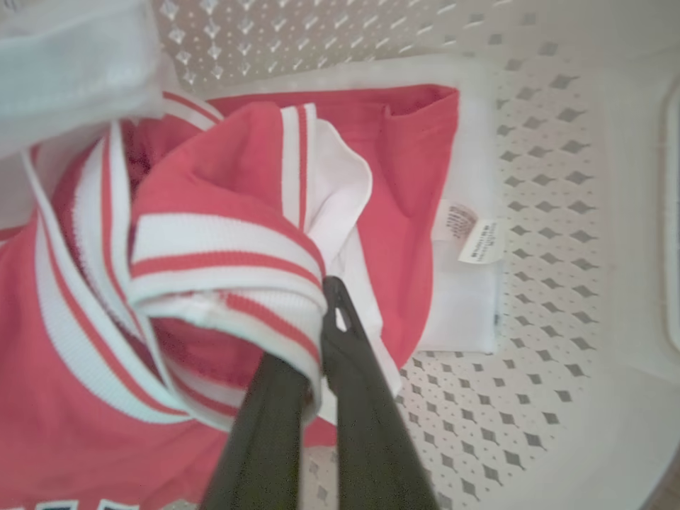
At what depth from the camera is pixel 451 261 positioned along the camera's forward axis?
7.66 inches

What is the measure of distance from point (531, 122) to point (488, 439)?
0.508ft

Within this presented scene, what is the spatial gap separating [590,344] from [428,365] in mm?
95

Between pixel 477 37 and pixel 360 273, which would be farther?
pixel 360 273

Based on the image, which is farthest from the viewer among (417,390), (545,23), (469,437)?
(417,390)

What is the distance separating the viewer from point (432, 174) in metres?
0.17

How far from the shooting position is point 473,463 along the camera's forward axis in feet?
0.57

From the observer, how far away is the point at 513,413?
18.4cm

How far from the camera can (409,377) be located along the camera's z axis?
227 mm

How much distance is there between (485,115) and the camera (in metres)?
0.16

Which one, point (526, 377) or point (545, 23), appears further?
point (526, 377)

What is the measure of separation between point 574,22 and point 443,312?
15.1cm

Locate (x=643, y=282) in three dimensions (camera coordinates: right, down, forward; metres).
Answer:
(0.119, 0.011, 0.136)

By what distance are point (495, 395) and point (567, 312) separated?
62 mm

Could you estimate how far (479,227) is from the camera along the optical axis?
0.18 metres

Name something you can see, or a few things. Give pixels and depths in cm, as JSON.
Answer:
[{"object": "label", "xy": [481, 243], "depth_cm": 18.8}]

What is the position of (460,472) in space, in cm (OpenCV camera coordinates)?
(5.9, 10.6, 17.2)

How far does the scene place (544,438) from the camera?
167 mm
